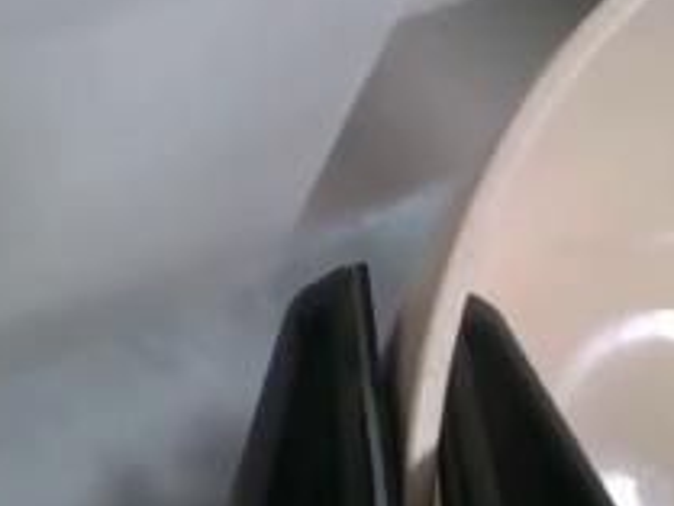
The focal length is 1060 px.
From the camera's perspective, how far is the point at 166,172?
467 millimetres

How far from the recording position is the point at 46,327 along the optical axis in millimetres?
628

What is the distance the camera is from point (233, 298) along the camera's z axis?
2.717 ft

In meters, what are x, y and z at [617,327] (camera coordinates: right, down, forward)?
(0.047, 0.013, 0.176)

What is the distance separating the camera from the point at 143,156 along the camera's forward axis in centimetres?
43.7

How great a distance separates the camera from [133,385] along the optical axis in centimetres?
79.7

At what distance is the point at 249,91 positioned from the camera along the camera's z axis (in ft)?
1.400

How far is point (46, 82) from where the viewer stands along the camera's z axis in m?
0.341

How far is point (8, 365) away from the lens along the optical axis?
672 mm

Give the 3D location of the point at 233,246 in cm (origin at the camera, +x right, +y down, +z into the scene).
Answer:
(-6.2, -0.3, 63.9)

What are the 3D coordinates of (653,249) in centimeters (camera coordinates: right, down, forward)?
(5.2, 0.0, 17.5)

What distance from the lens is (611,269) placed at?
0.172m
